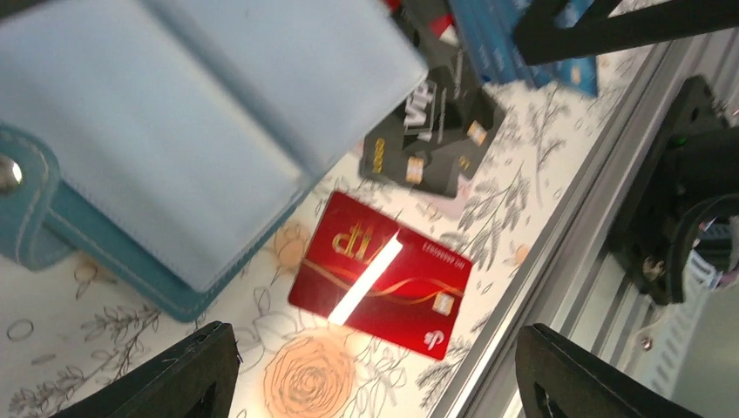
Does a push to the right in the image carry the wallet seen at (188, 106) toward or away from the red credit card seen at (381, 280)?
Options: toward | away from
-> toward
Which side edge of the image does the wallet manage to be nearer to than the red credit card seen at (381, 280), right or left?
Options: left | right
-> left
